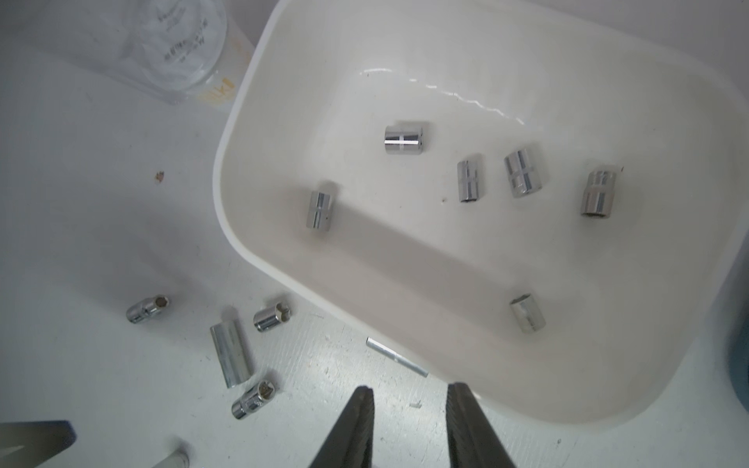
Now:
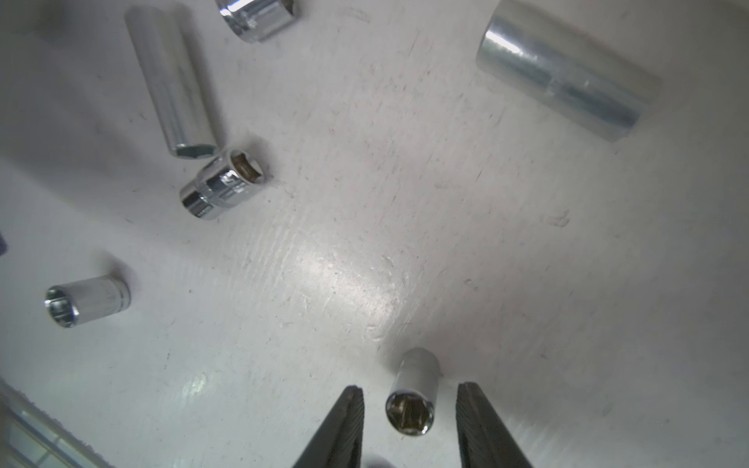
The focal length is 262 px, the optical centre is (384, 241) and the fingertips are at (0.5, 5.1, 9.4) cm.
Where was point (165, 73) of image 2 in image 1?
[225, 349]
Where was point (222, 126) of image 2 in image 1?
[253, 364]
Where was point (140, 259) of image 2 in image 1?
[197, 439]
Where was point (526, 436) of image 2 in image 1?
out of view
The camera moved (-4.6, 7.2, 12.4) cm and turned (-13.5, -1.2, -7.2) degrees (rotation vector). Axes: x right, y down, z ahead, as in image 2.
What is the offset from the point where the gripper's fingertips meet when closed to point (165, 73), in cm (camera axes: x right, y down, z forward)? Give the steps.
Same point in image 1: (225, 349)
Lens distortion: small, but non-square pixels can throw off triangulation
Estimated depth ≈ 10.1 cm
Right of the camera ≈ -8.5 cm
Down from the camera ≈ -6.1 cm
From the fingertips = (right, down, depth) − fingertips = (-8.5, -6.1, 10.1) − (0.5, 5.1, 9.4) = (-9.0, -11.2, 0.7) cm
Between the fingers? no
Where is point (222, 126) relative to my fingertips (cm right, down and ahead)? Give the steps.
Same point in image 1: (253, 364)
Lens distortion: small, but non-square pixels can throw off triangulation
Estimated depth ≈ 11.0 cm
Right of the camera ≈ -6.8 cm
Down from the camera ≈ -4.5 cm
From the fingertips = (right, down, depth) − fingertips = (-6.8, -4.5, 11.0) − (0.5, 5.1, 9.4) = (-7.3, -9.6, 1.6) cm
Between the fingers? no
